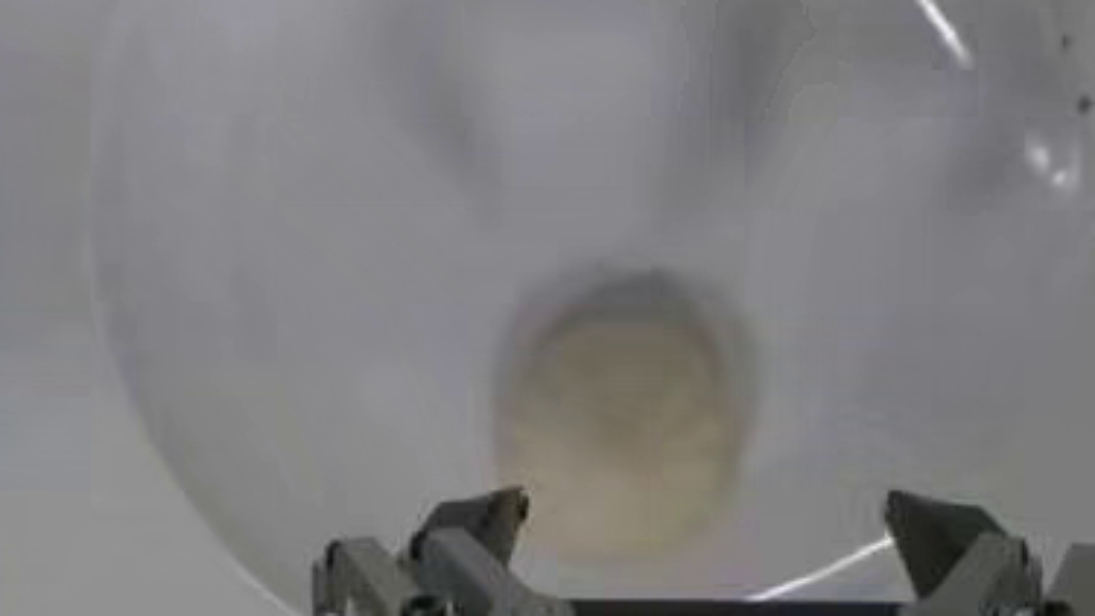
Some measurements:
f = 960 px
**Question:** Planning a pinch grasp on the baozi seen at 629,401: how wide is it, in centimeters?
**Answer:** About 8.3 centimeters.

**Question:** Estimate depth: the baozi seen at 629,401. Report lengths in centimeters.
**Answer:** About 32.8 centimeters.

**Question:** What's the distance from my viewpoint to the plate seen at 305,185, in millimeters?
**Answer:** About 306 millimeters.

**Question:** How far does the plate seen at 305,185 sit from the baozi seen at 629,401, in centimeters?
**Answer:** About 12.8 centimeters.

